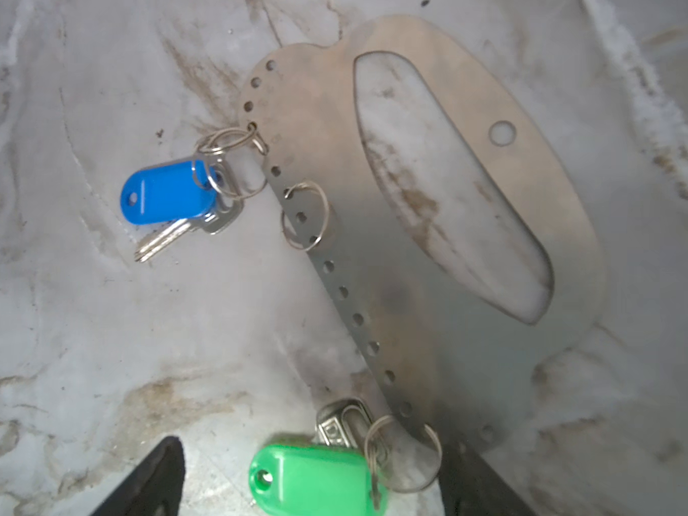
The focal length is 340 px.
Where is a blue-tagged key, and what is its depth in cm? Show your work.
Position in the image: (162, 195)
Edges: (159, 166), (173, 220)
Apparent span = sqrt((173 - 159)^2 + (220 - 166)^2) = 56 px
True span ≈ 2.3 cm
Depth = focal length * true span / apparent span = 340 * 2.3 / 56 = 14.0 cm
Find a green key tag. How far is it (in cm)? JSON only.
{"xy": [310, 484], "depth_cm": 11.5}
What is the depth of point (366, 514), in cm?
11.0
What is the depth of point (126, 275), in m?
0.148
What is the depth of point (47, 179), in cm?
16.5
